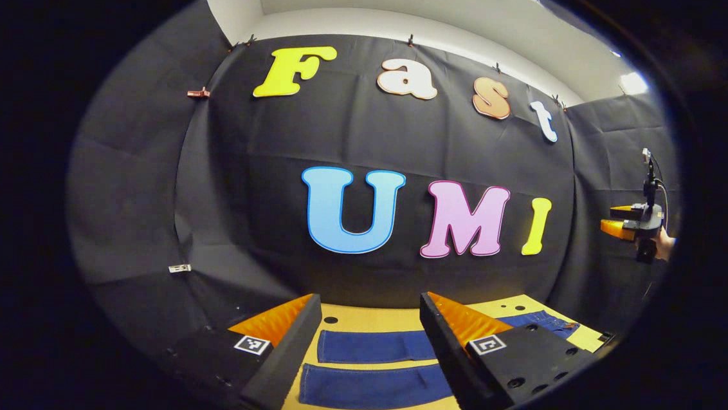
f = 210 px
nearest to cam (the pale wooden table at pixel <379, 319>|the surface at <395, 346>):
surface at <395, 346>
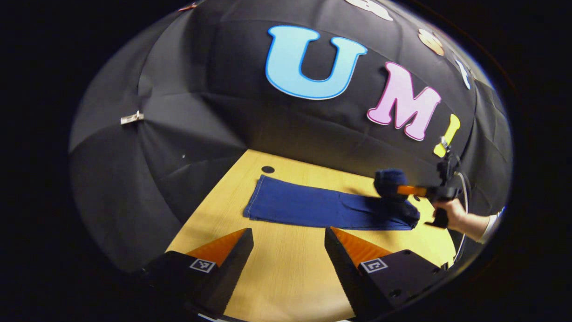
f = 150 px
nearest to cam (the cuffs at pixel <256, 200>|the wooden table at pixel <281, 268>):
wooden table
